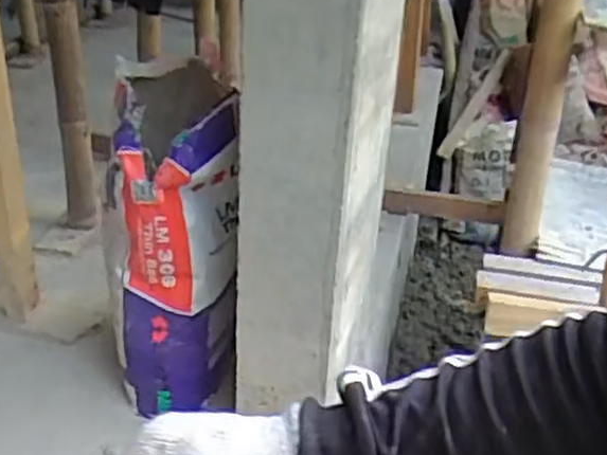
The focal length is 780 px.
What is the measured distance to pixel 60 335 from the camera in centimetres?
168.7

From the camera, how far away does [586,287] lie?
158.4cm

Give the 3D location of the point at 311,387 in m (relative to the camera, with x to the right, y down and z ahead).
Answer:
(0.014, 0.263, 1.280)

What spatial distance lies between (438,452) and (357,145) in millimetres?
705

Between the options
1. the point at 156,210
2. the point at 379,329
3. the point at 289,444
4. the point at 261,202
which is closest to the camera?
the point at 289,444

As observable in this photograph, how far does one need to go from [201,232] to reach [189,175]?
0.476 feet

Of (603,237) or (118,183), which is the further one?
(603,237)

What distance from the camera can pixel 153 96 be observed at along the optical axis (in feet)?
4.615

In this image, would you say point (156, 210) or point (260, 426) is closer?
point (260, 426)

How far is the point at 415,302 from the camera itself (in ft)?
9.427

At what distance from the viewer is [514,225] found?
6.294 ft

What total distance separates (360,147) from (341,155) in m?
0.041

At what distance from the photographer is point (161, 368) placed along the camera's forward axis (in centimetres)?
143.6

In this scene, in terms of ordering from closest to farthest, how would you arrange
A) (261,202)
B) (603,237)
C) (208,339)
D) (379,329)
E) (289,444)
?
1. (289,444)
2. (261,202)
3. (208,339)
4. (603,237)
5. (379,329)

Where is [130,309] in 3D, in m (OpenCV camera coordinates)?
(-0.305, 0.145, 1.384)

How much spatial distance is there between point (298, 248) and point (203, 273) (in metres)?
0.274

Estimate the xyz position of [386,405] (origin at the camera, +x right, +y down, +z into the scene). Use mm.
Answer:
(49, 106, 465)

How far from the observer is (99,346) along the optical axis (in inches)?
65.27

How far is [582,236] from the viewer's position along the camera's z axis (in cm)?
178.6

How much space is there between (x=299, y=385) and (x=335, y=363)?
0.348 ft

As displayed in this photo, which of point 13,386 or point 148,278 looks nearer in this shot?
point 148,278

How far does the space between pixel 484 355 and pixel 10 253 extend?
4.676 ft

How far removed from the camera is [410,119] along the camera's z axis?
2.820 metres
